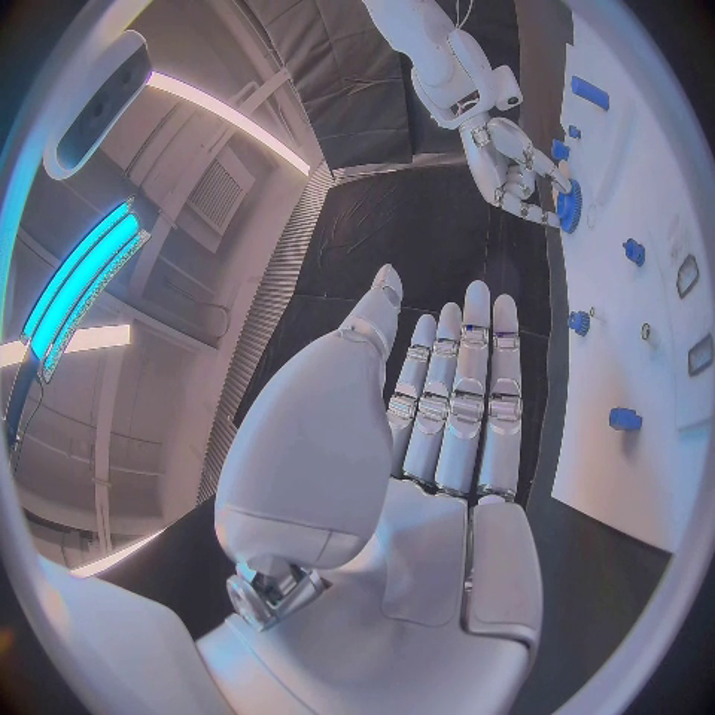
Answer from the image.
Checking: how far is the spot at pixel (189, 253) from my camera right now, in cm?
142.0
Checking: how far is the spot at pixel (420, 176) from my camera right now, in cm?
96.5
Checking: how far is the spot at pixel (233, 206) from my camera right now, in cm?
158.9
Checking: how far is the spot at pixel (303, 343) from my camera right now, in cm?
101.6
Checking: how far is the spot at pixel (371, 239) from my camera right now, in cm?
98.3
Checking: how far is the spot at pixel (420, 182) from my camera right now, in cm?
95.2
